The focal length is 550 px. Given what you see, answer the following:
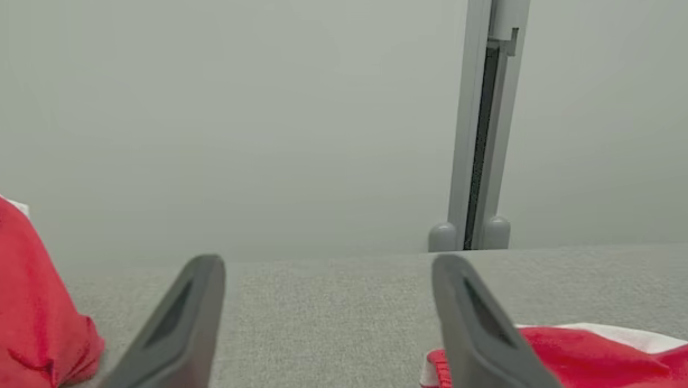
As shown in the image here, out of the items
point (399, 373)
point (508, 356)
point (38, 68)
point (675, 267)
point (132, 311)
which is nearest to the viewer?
point (508, 356)

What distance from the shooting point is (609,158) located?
2.562 ft

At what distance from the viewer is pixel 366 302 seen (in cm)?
37.0

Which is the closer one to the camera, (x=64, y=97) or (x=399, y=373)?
(x=399, y=373)

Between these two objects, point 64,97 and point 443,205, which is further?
point 443,205

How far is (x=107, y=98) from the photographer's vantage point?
67.5 centimetres

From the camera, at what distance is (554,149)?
0.770 m

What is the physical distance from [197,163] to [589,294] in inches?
19.84

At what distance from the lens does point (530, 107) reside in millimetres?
748

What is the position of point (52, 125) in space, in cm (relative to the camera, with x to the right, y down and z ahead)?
(-35.4, -8.3, 67.8)

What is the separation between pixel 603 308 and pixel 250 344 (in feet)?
0.768

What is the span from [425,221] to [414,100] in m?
0.168

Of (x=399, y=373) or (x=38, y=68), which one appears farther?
(x=38, y=68)

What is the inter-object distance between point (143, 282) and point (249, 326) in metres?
0.115

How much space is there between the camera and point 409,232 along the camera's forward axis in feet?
2.544

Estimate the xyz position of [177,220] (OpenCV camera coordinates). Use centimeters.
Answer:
(-22.1, 3.6, 73.3)

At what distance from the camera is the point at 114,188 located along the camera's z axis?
711 mm

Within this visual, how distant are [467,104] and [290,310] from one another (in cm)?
45.7

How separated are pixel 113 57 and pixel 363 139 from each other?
1.028 ft

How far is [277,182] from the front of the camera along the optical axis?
73.0cm

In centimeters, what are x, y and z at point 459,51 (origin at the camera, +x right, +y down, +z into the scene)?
(14.4, -17.3, 70.2)

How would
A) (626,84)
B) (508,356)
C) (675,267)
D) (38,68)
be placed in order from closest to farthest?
(508,356)
(675,267)
(38,68)
(626,84)

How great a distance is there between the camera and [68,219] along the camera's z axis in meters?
0.716
